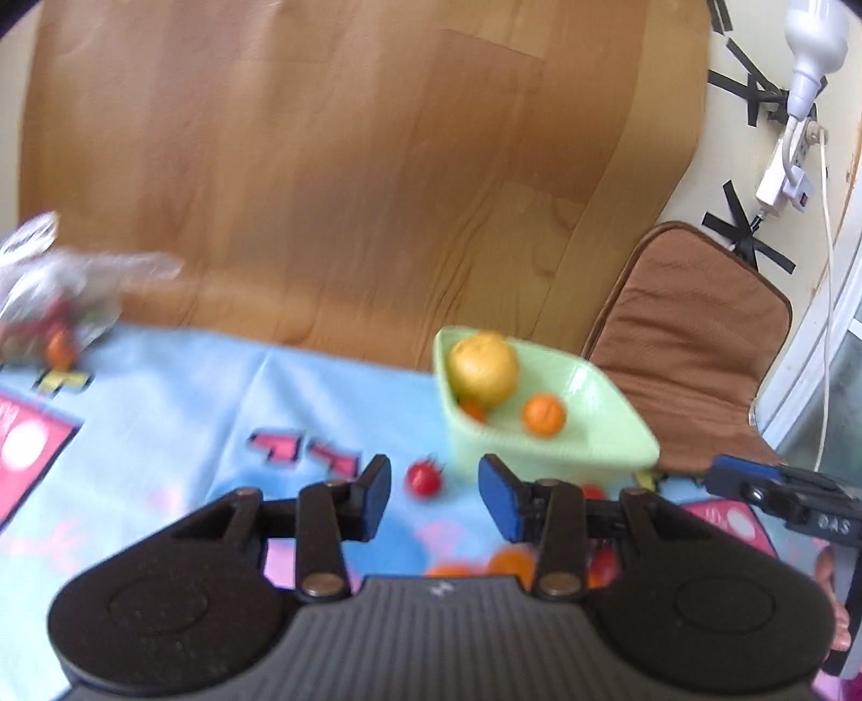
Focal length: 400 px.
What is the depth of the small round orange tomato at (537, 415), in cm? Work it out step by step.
Real size ≈ 3.6 cm
Edge pixels: (521, 415), (566, 415)
Size in pixels = 566 − 521 = 45 px
Distance from the camera = focal length × real size / size in pixels = 400 × 3.6 / 45 = 32.0 cm
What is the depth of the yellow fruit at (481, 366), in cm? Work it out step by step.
Real size ≈ 6.3 cm
Edge pixels: (469, 337), (498, 405)
Size in pixels = √((498 − 469)² + (405 − 337)²) = 74 px
Distance from the camera = focal length × real size / size in pixels = 400 × 6.3 / 74 = 34.1 cm
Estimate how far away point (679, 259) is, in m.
0.383
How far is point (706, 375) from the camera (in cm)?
47.5
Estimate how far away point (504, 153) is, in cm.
31.2
